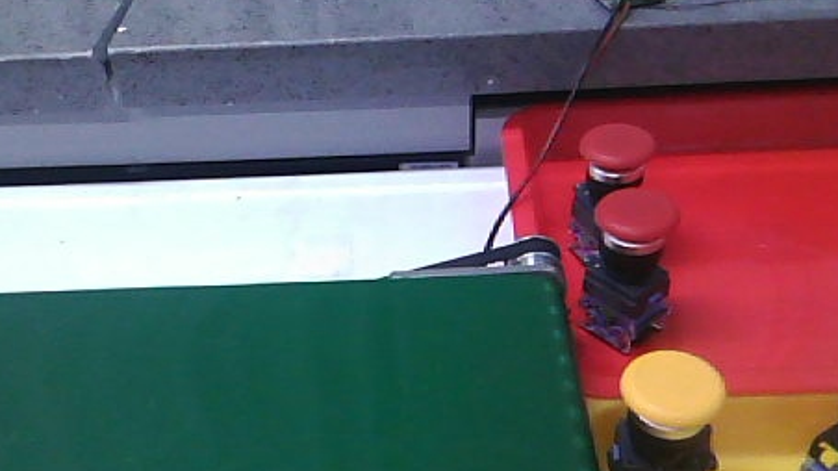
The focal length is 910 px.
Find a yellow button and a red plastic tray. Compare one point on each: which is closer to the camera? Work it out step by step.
Yellow button: pixel (672, 388), depth ≈ 34.1 cm
Red plastic tray: pixel (816, 247), depth ≈ 50.5 cm
Comparison: 34.1 < 50.5
Answer: yellow button
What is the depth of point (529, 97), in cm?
56.5
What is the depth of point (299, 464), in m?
0.34
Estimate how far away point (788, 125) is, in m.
0.56
